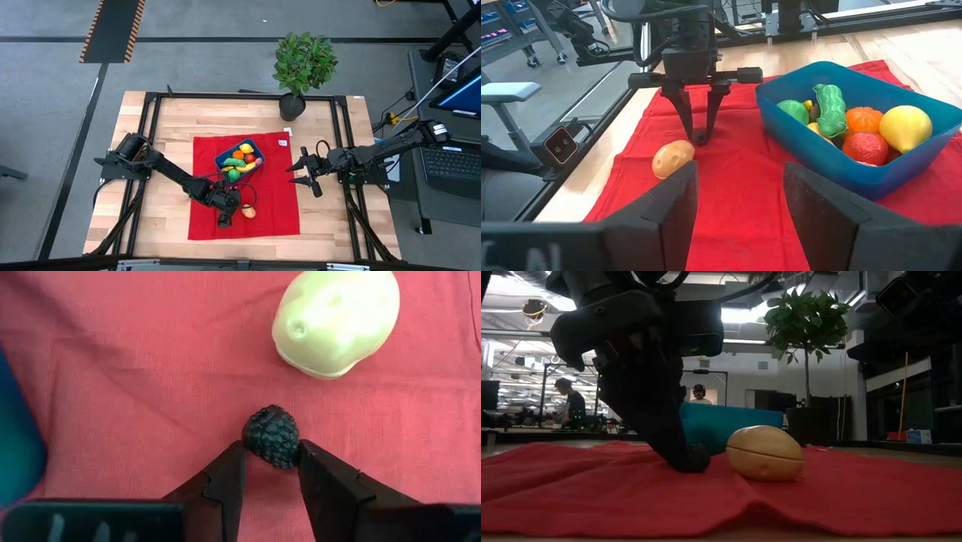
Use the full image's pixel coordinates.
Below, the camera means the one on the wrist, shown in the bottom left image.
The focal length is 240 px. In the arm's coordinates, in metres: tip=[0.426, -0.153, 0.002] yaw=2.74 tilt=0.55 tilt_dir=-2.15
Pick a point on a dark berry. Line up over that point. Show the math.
Dark berry: pixel (271, 436)
Going straight down, the gripper lands at: (265, 451)
Gap right in the image ≈ 0.001 m
Gap up in the image ≈ 0.006 m
Image right, in the arm's axes = (cos(yaw), sin(yaw)) = (cos(2.74), sin(2.74)) = (-0.920, 0.391)
Image up, in the arm's axes = (-sin(yaw), cos(yaw)) = (-0.391, -0.920)
Move = gap right × image right + gap up × image up = 0.001 × (-0.920, 0.391) + 0.006 × (-0.391, -0.920) = (-0.003, -0.005) m
Goal = tip + move = (0.426, -0.153) + (-0.003, -0.005) = (0.423, -0.158) m
Distance to move = √((-0.003)² + (-0.005)²) = 0.006 m
Lined up before moving (within 0.02 m)? 0.006 < 0.02, so yes
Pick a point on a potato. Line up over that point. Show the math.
Potato: pixel (336, 320)
Going straight down, the gripper lands at: (265, 451)
Gap right in the image ≈ 0.021 m
Gap up in the image ≈ 0.047 m
Image right, in the arm's axes = (cos(yaw), sin(yaw)) = (cos(2.74), sin(2.74)) = (-0.920, 0.391)
Image up, in the arm's axes = (-sin(yaw), cos(yaw)) = (-0.391, -0.920)
Move = gap right × image right + gap up × image up = 0.021 × (-0.920, 0.391) + 0.047 × (-0.391, -0.920) = (-0.038, -0.035) m
Goal = tip + move = (0.426, -0.153) + (-0.038, -0.035) = (0.388, -0.188) m
Distance to move = √((-0.038)² + (-0.035)²) = 0.052 m
Lined up before moving (within 0.02 m)? 0.052 ≥ 0.02, so no
